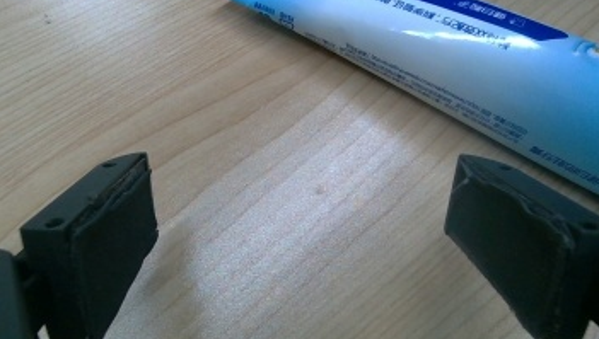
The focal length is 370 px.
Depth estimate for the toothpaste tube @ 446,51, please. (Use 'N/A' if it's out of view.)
0.122 m
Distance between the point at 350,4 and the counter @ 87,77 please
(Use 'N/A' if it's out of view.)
0.104 m
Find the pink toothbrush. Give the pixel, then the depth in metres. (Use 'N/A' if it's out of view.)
N/A
